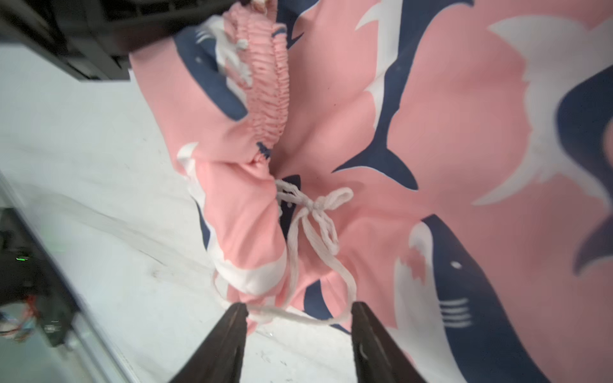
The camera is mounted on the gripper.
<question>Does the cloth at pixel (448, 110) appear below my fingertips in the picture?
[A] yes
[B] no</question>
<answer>[B] no</answer>
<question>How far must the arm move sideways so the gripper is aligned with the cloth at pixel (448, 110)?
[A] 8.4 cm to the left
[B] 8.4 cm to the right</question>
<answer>[B] 8.4 cm to the right</answer>
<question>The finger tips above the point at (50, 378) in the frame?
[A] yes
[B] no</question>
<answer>[A] yes</answer>
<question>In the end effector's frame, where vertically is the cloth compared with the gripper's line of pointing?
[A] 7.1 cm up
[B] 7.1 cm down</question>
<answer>[A] 7.1 cm up</answer>
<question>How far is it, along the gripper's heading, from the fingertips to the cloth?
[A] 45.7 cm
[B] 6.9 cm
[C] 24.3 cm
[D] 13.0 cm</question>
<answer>[B] 6.9 cm</answer>
